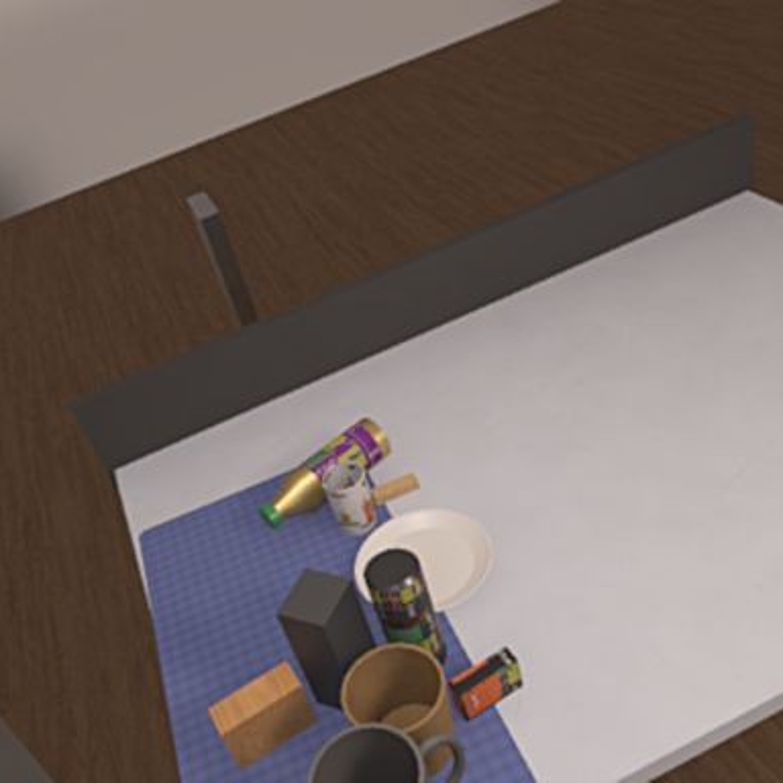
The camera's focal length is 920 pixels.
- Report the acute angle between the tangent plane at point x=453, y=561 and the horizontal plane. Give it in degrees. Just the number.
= 0
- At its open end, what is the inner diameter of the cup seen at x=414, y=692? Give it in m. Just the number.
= 0.084
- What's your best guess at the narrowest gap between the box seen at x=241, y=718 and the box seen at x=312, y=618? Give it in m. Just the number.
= 0.008
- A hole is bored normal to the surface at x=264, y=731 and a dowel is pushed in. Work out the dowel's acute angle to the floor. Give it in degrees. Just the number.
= 0
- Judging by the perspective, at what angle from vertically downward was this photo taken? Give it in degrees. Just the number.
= 54
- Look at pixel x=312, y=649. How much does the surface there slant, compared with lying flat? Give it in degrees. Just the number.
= 90
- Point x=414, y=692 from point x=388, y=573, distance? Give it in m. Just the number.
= 0.121
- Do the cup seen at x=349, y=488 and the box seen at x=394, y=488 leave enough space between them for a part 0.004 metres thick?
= Yes
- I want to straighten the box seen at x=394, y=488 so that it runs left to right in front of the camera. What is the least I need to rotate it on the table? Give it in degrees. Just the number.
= 20
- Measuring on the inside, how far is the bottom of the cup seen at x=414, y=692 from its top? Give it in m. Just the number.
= 0.079
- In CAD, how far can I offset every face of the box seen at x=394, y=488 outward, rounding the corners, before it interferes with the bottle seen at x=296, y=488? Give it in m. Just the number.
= 0.026
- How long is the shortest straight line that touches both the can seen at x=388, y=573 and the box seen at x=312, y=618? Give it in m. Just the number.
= 0.010
